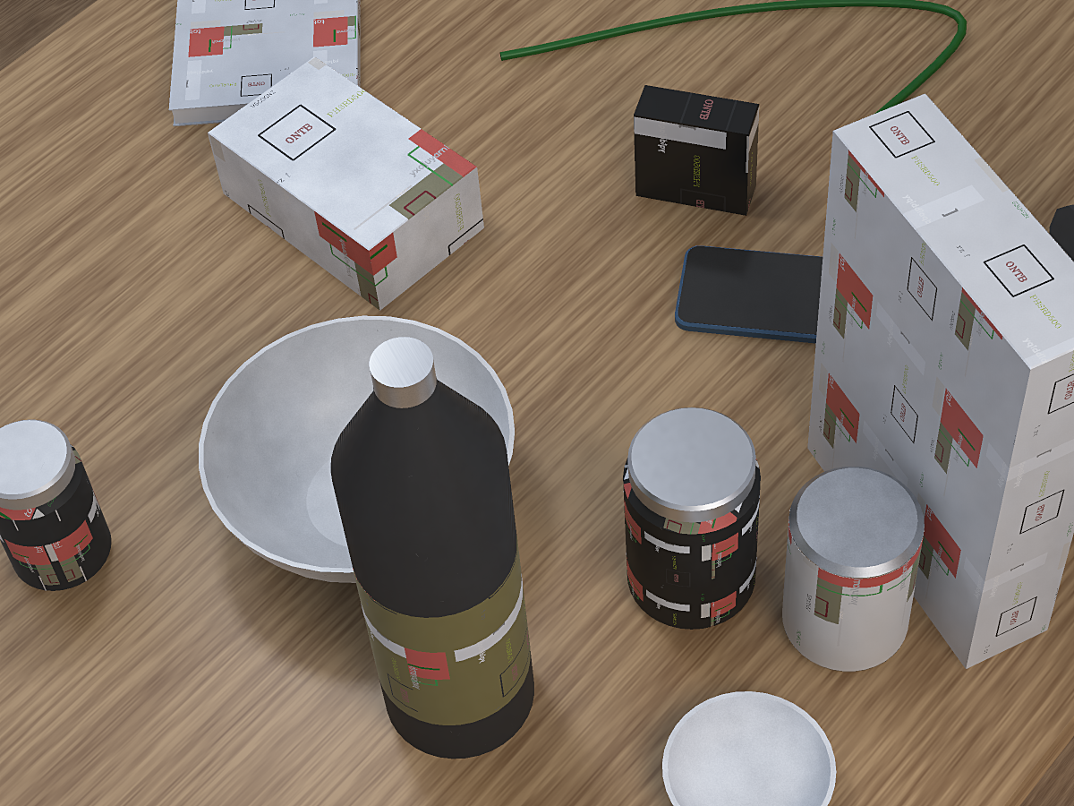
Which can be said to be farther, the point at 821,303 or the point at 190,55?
the point at 190,55

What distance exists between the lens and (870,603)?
113.1cm

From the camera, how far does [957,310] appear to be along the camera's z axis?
3.332 ft

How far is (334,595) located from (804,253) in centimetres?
40.2

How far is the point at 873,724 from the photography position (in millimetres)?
1174

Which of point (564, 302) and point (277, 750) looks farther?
point (564, 302)

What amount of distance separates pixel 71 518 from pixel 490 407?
26.2 cm

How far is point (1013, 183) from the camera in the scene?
1420 mm

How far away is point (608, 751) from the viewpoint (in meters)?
1.173

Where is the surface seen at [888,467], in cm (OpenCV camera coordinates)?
(20.2, 3.7, 118.0)

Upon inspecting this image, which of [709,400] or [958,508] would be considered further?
[709,400]

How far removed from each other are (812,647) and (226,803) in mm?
347

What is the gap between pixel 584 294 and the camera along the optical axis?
4.531ft

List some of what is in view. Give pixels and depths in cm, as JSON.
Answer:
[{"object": "jar", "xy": [691, 518], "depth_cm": 112.4}]

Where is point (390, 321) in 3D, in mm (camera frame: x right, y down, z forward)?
(-92, -51, 1292)

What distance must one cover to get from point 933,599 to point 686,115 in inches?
14.74

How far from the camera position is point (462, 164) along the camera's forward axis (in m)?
1.374

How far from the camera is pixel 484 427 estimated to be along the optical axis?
3.299 feet
